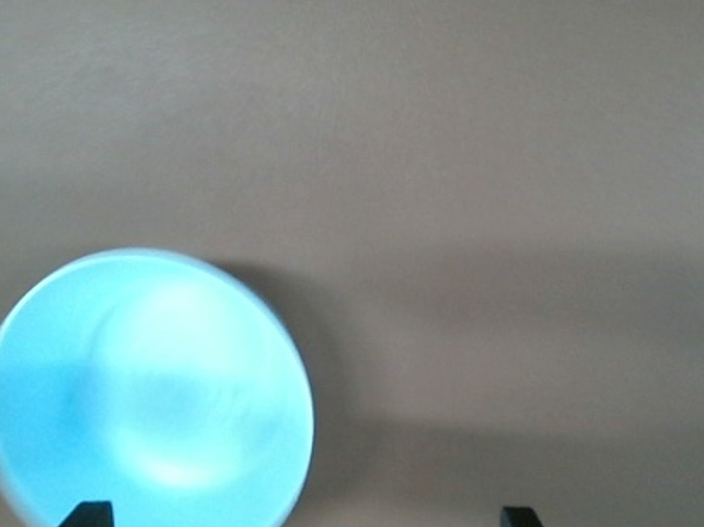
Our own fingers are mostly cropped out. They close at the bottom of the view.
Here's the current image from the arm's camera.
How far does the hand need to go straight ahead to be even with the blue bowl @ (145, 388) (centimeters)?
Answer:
11.0 cm
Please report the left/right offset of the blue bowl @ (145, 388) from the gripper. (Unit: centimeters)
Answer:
7.5 cm left
